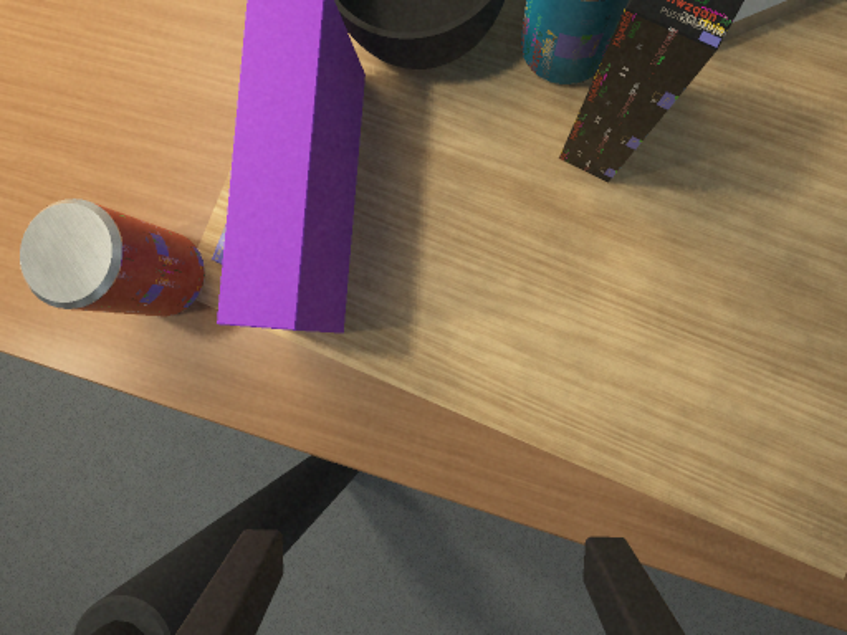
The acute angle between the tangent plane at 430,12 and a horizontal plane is 0 degrees.
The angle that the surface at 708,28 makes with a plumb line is 90 degrees.
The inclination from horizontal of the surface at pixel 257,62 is 0 degrees.
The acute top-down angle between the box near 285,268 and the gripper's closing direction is 86 degrees.
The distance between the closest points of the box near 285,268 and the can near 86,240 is 7.3 cm.
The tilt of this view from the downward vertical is 7 degrees.
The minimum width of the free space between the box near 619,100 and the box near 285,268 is 16.5 cm.
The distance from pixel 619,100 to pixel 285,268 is 22.1 cm.
